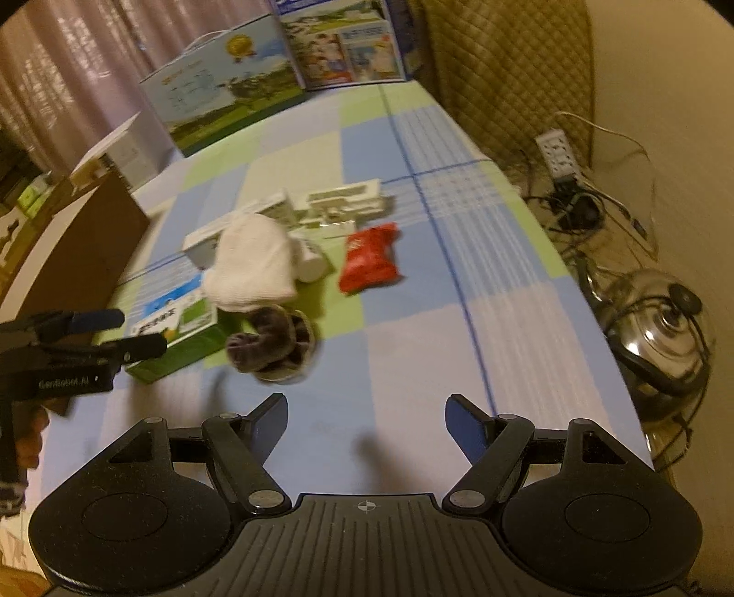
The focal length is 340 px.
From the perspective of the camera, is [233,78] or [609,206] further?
[609,206]

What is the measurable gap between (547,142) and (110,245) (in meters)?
0.86

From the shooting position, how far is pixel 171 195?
482mm

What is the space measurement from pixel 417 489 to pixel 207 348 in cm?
19.8

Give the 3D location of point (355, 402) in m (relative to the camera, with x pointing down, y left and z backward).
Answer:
(0.055, 0.007, -0.218)

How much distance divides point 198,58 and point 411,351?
59.2 centimetres

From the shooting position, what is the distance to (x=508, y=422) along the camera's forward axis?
0.09 metres

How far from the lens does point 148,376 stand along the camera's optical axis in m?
0.27

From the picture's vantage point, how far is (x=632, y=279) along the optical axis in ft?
1.17

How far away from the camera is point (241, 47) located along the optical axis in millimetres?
419

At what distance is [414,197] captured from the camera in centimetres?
31.5

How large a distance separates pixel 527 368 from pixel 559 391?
0.03 m

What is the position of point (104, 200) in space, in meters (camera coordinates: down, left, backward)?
(-0.164, 0.368, -0.357)

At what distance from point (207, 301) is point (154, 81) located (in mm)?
492

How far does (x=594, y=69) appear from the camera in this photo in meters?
0.50

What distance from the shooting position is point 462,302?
9.37 inches

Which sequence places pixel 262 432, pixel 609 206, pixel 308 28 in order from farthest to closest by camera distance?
pixel 609 206, pixel 308 28, pixel 262 432

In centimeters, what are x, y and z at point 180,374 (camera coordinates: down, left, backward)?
(5.0, 16.5, -27.0)

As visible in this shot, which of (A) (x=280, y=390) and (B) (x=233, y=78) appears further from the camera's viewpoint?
(B) (x=233, y=78)

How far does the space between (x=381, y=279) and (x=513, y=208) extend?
0.14m

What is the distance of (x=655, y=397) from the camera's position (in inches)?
12.20

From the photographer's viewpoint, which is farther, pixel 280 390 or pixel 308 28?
pixel 308 28

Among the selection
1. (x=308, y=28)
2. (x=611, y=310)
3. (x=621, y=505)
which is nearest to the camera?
(x=621, y=505)
